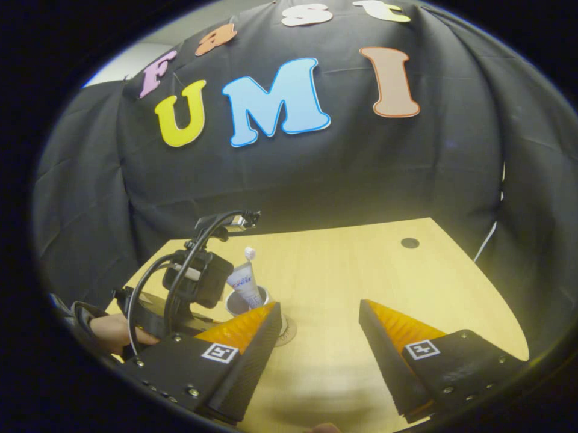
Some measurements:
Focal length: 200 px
1. Which is closest to the camera between the spot at <207, 201> and the spot at <416, 191>?
the spot at <416, 191>
2. The spot at <165, 183> is how far from the camera? In inches, please.
~30.6 inches
3. Please tell me whether the spot at <257, 331> or the spot at <279, 228> is farther from the camera.
the spot at <279, 228>
4. Need the farther of the spot at <350, 263> and the spot at <444, 291> from the camera.
the spot at <350, 263>
